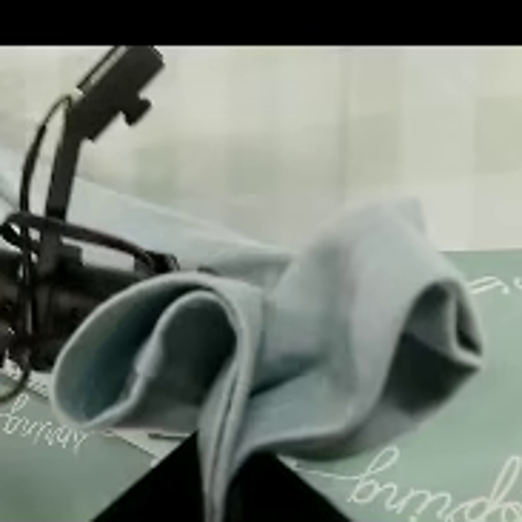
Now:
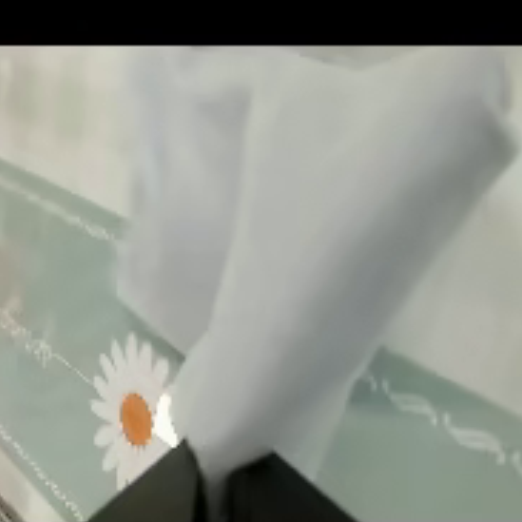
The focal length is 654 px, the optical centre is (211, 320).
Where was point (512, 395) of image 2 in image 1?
[147, 236]
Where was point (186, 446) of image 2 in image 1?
on the gripper
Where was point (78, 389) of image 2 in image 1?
out of view
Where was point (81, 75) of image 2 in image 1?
out of view
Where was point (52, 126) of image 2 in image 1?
out of view
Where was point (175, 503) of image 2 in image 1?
on the gripper
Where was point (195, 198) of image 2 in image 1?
out of view
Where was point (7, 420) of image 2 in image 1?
out of view
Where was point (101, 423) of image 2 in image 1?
out of view
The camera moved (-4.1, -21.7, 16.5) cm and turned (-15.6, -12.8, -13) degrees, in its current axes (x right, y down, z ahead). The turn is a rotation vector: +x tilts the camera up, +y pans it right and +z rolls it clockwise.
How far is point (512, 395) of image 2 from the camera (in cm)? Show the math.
In image 1: (147, 236)
Lens distortion: small
Corrected for the turn = (147, 236) rotated by (15.6, 12.8, 13) degrees = (338, 47)
Disparity in y = 47 - 395 = -348 px
Pixels from centre = 47 - 320 = -273 px
Depth = (focal length · move down - pixels from centre · move ahead) / disparity = (654 · (-21.7) - (-273) · 16.5) / (-348) = (-14191.8 - (-4504.5)) / (-348) = -9687.3 / (-348) = 27.8 cm
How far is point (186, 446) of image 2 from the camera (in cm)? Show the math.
In image 1: it moves with the camera, so can't triangulate
Estimated depth ≈ 17.7 cm
